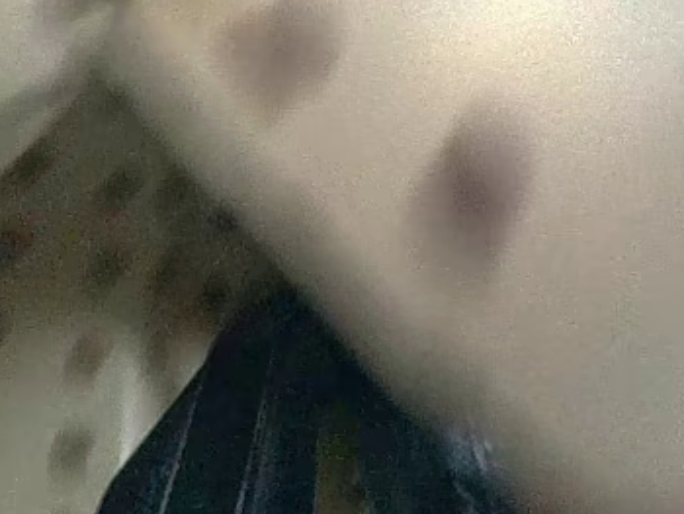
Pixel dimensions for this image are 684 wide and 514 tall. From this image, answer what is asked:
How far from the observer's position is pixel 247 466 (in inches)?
2.52

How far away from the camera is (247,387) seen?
70 millimetres

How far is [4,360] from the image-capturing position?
0.082 meters

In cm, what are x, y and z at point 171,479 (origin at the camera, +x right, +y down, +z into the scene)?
(-1.4, 1.8, 6.4)

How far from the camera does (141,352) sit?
3.54 inches

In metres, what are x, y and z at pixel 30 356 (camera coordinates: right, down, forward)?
(-0.033, 0.011, 0.084)

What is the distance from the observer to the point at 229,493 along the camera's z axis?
0.062 meters

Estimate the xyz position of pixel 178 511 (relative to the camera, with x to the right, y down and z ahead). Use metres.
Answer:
(-0.013, 0.020, 0.061)

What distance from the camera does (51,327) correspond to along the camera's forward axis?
0.085 metres

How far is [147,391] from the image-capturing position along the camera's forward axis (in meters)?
0.090

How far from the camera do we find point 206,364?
73 mm

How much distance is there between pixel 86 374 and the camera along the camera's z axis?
0.087 meters
